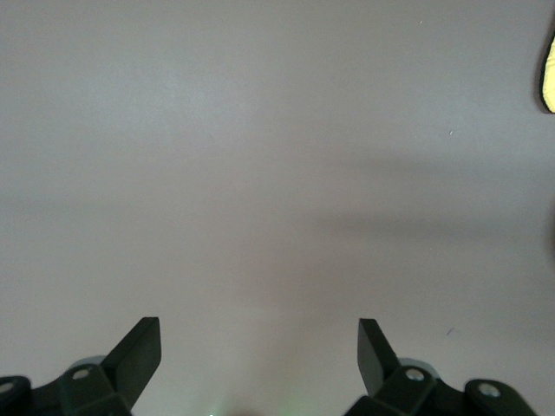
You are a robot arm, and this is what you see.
camera to point 68,86 distance pls -> 563 mm
How far is point 28,55 from me, looking through this camera? -> 554 mm
how much further is point 399,35 than point 150,341 from the cam -> 387 mm
Please verify whether the lens is less than 1000 mm from point 437,100. -> Yes
how far is it point 225,302 to point 150,341 -> 525 mm
Work out how far point 207,337 is from the camera's viewpoint. -> 671 mm
How far does the camera sit from point 225,302? -> 650 mm
